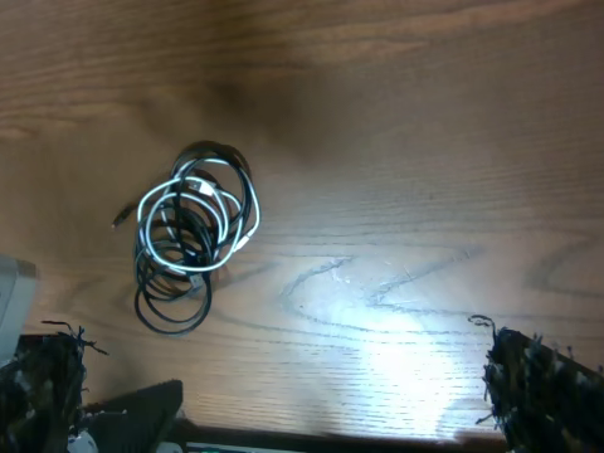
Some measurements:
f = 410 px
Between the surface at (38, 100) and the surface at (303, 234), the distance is 350 millimetres.
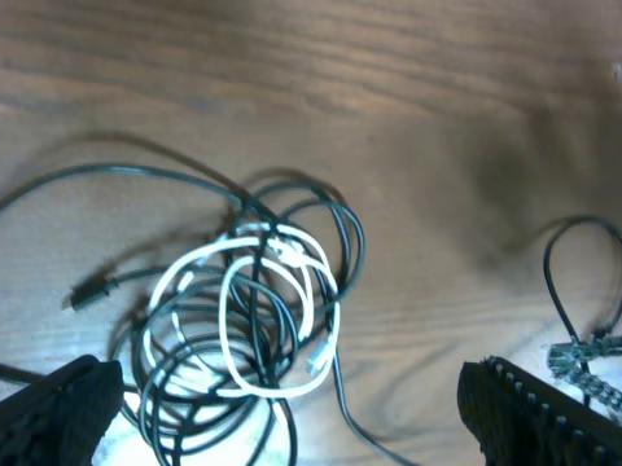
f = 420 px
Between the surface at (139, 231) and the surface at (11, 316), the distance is 81 millimetres.
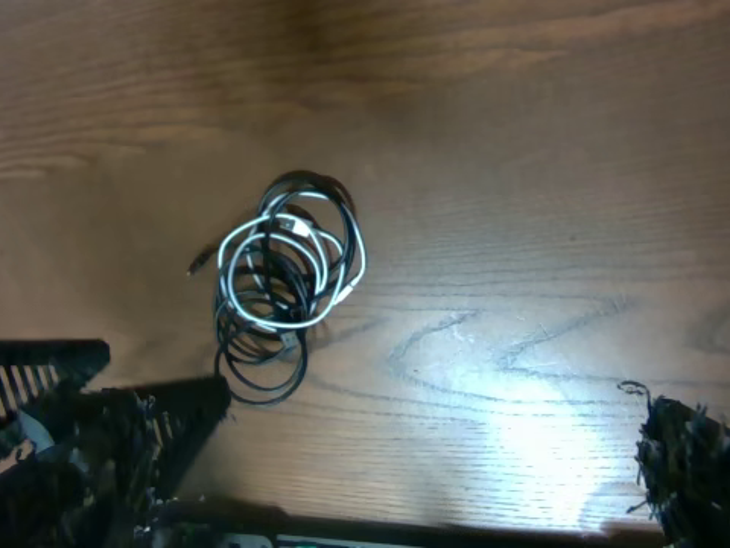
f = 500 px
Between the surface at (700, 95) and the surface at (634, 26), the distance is 63 millimetres.
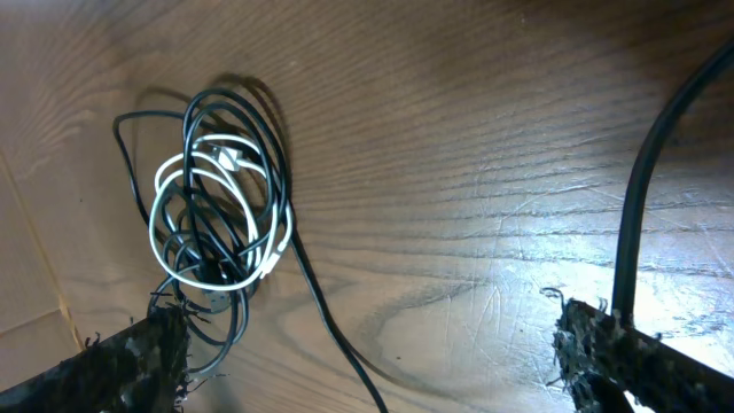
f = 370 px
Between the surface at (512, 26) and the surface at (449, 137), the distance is 47 millimetres.
